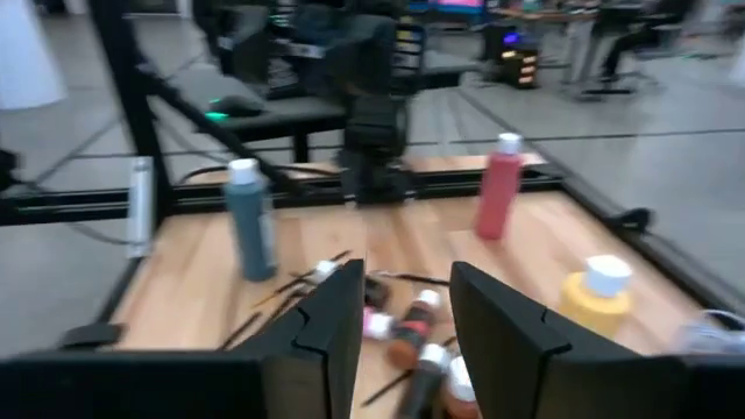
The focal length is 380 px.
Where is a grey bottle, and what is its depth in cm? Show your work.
Pixel: (247, 197)
Edges: (235, 223), (271, 215)
Apparent span = sqrt((271 - 235)^2 + (223 - 215)^2) = 37 px
True span: about 4.4 cm
Distance from the camera = focal length * true span / apparent span = 380 * 4.4 / 37 = 45.2 cm
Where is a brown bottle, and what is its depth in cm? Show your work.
Pixel: (412, 331)
Edges: (400, 322), (429, 335)
Apparent span = sqrt((429 - 400)^2 + (335 - 322)^2) = 32 px
True span: about 3.3 cm
Distance from the camera = focal length * true span / apparent span = 380 * 3.3 / 32 = 39.2 cm
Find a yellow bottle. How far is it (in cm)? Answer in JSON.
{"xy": [596, 298], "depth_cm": 29.8}
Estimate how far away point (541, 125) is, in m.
3.56
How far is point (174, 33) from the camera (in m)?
5.01
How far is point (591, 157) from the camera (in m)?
2.95
